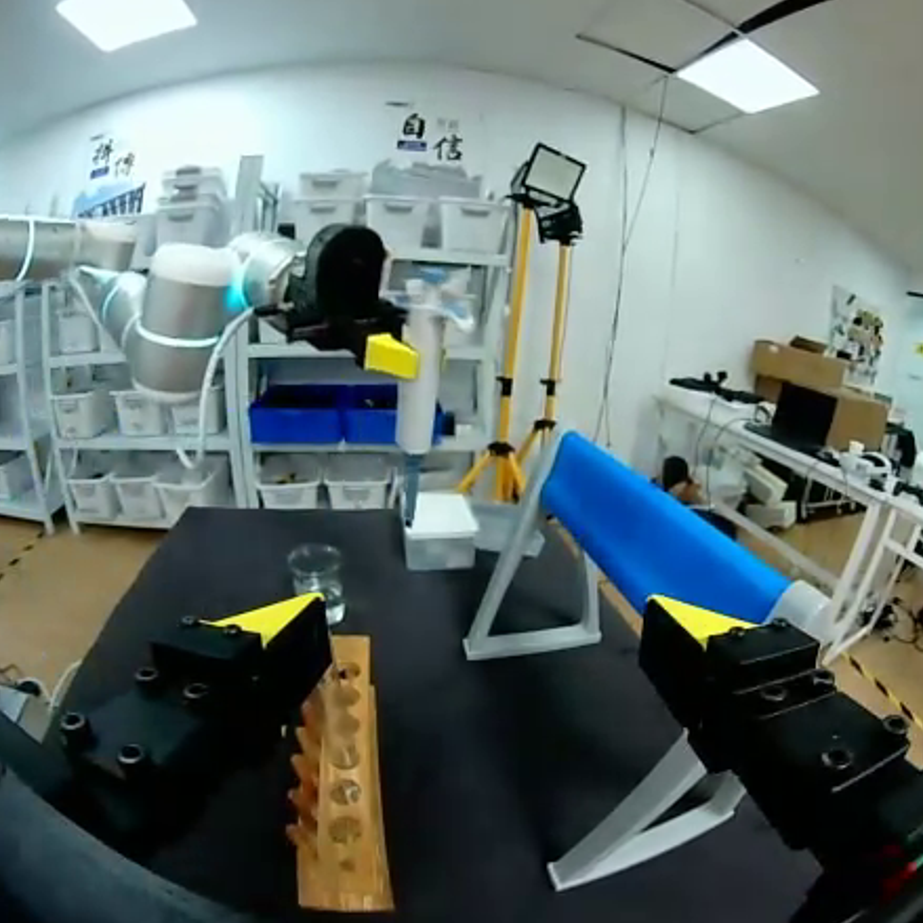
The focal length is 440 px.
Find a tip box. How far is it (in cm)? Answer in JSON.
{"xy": [438, 532], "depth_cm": 61.6}
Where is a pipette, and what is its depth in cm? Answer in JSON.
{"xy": [417, 375], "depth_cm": 31.3}
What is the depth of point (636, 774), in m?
0.30
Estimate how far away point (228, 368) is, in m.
1.65
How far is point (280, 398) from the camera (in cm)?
206.4
